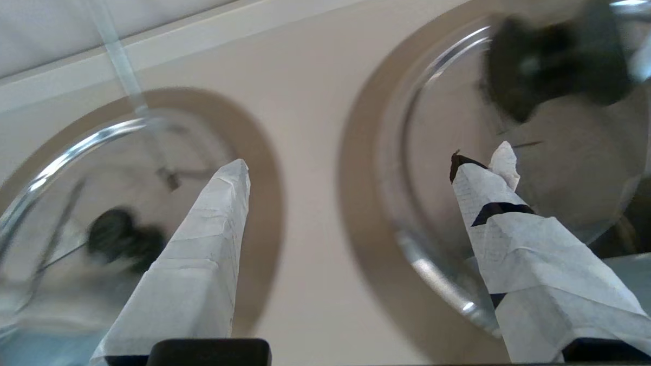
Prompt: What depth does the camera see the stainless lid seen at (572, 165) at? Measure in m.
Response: 0.215 m

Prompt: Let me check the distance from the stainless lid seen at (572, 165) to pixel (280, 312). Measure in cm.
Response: 20.2 cm

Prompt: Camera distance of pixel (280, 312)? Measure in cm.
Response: 21.2 cm

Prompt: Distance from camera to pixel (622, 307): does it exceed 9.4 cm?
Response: Nope

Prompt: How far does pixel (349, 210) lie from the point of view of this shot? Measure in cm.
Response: 23.3 cm

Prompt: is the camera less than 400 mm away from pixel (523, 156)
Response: Yep

